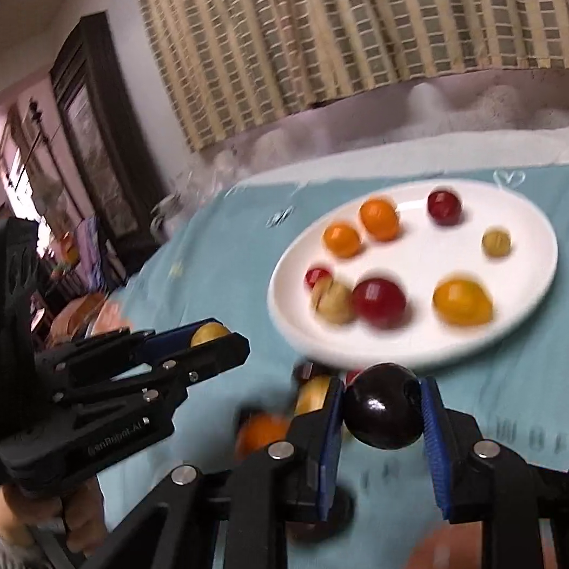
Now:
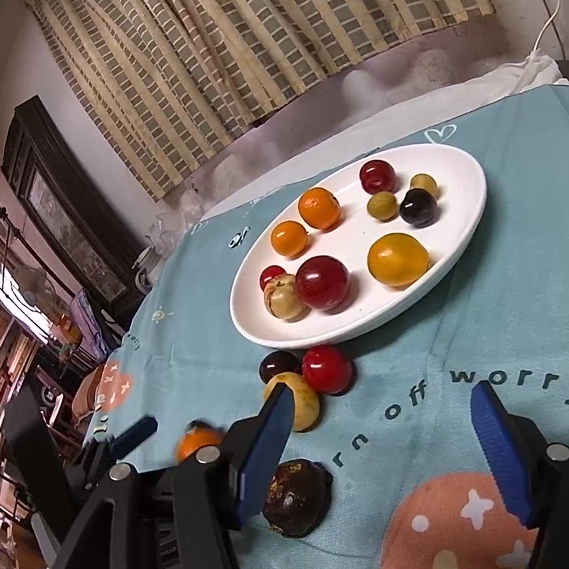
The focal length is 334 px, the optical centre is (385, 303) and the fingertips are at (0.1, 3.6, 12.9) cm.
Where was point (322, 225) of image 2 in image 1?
[378, 237]
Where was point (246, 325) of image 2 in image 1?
[286, 315]
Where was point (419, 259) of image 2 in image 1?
[485, 310]
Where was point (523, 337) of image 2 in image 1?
[565, 404]
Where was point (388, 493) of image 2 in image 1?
[414, 521]
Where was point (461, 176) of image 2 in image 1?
[533, 236]
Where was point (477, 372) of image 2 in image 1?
[520, 427]
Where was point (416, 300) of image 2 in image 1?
[476, 349]
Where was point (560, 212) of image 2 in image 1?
out of view
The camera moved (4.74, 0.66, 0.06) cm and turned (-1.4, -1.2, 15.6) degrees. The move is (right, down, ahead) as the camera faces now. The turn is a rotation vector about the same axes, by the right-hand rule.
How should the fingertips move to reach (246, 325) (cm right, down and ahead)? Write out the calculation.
Same point in image 1: (286, 315)
Lens distortion: too large to triangulate
Estimated depth ~ 25.9 cm
Right of the camera ~ -11.4 cm
Down from the camera ~ 1.9 cm
From the fingertips = (right, down, depth) - fingertips = (-11.4, 1.9, 25.9) - (0.1, 3.6, 12.9) = (-11.5, -1.7, 13.0) cm
Between the fingers? no
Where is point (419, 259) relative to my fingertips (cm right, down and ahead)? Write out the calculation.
Same point in image 1: (485, 310)
Lens distortion: small
With the camera's turn undone = (485, 310) rotated by (1.4, 1.2, -15.6) degrees = (490, 274)
Shift in x = 490 - 419 = 71 px
Pixels from centre = 490 - 385 = 105 px
Depth = (focal length * move right - pixels from centre * move ahead) / shift = (334 * 4.74 - 105 * 0.06) / 71 = (1583.16 - 6.3) / 71 = 1576.86 / 71 = 22.2 cm
Right of the camera = (x - centre x) * depth / focal length = (419 - 385) * 22.2 / 334 = 2.3 cm
Down from the camera = (y - centre y) * depth / focal length = (259 - 303) * 22.2 / 334 = -2.9 cm
From the fingertips = (right, down, depth) - fingertips = (2.3, -2.9, 22.2) - (0.1, 3.6, 12.9) = (2.2, -6.5, 9.3) cm
Between the fingers? no
